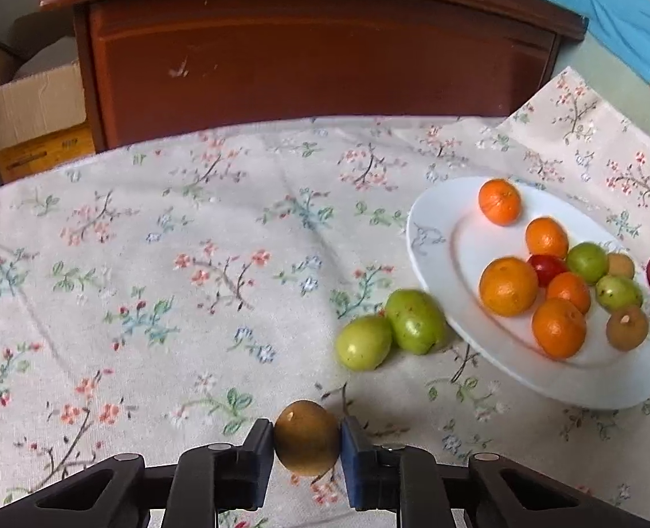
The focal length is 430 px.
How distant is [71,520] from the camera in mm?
56

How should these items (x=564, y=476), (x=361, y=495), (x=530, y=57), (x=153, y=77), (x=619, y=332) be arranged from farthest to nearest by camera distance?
(x=530, y=57) → (x=153, y=77) → (x=619, y=332) → (x=564, y=476) → (x=361, y=495)

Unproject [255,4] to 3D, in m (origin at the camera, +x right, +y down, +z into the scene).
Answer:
(-0.047, -0.192, 0.269)

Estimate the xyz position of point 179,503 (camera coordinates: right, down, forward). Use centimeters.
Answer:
(-2.8, 4.5, 6.9)

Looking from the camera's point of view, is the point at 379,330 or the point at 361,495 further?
the point at 379,330

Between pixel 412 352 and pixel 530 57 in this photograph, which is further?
pixel 530 57

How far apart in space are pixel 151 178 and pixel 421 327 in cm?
21.9

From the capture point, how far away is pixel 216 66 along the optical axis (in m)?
0.295

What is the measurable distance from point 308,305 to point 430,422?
0.086m

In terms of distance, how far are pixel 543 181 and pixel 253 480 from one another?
0.380m

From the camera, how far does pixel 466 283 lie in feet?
0.792

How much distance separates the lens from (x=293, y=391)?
0.609 feet

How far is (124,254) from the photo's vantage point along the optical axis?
0.238 metres

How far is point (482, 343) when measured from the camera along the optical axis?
0.198 metres

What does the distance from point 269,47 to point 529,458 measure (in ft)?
1.045

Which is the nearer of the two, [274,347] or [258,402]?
[258,402]

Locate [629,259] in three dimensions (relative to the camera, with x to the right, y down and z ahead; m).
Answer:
(0.218, -0.012, 0.252)

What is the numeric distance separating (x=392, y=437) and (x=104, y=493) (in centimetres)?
13.3

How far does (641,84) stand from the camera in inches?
12.01

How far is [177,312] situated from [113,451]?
0.081 meters

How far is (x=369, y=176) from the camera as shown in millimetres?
323

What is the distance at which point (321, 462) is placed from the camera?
0.131 metres

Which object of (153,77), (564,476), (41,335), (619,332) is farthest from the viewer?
(153,77)
